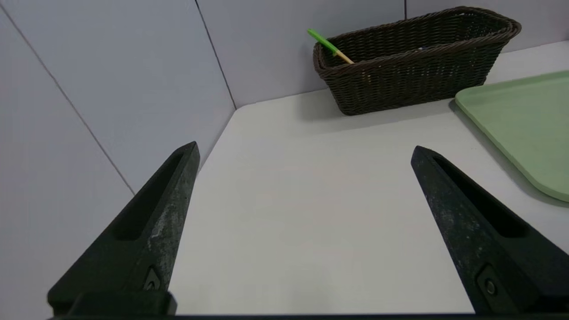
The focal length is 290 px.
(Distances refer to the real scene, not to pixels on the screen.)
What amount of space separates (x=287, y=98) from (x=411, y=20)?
0.298m

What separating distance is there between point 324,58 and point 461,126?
277mm

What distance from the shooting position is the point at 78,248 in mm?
266

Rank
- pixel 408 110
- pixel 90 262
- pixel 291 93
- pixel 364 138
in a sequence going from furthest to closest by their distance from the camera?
pixel 291 93 → pixel 408 110 → pixel 364 138 → pixel 90 262

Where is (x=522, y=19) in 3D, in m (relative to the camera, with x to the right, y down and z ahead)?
(0.452, -0.270, 0.537)

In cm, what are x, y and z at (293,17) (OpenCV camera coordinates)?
(1.9, -29.4, 58.1)

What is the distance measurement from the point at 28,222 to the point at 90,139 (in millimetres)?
100

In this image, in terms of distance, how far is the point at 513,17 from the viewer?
537mm

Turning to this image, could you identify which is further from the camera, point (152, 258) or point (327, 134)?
point (327, 134)

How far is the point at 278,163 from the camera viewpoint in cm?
44.9

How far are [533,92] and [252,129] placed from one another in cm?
46.6

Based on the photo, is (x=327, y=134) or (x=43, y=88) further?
(x=327, y=134)

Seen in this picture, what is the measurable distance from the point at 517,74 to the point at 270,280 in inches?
21.21

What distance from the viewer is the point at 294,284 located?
0.266 metres

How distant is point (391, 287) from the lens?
239 mm

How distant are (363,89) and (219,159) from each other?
0.273m

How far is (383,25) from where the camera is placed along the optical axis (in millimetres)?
560

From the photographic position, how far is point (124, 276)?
64 millimetres

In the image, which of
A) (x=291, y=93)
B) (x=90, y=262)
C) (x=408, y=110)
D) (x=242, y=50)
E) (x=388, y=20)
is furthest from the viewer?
(x=291, y=93)

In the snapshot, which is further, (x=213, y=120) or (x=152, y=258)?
(x=213, y=120)

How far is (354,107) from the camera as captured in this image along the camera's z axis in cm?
50.1

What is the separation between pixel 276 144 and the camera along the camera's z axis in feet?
1.643

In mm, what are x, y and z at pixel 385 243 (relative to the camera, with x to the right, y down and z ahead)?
(98, 79, 277)
